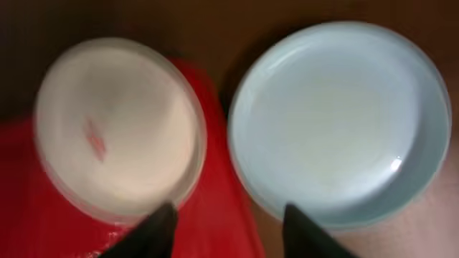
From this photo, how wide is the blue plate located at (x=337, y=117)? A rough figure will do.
19 cm

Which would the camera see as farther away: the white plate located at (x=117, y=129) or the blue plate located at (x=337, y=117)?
the white plate

